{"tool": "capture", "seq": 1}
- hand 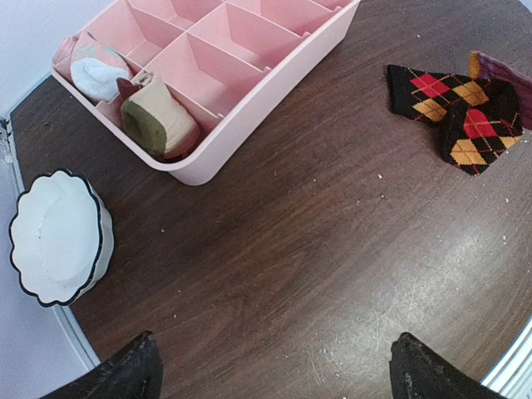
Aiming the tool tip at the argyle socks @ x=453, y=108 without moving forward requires 21 cm right and 8 cm up.
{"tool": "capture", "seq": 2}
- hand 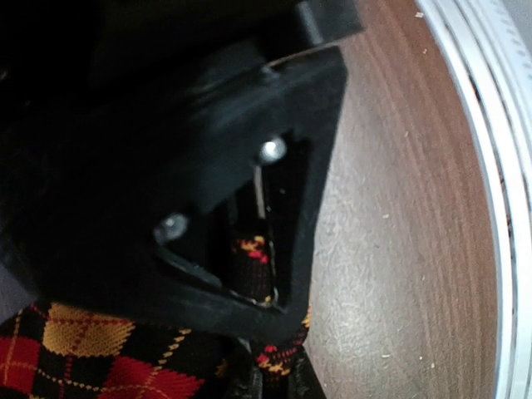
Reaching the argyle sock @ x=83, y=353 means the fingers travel 8 cm left, 0 cm down and 1 cm back.
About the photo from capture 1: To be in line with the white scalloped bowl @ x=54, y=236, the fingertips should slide 25 cm left.
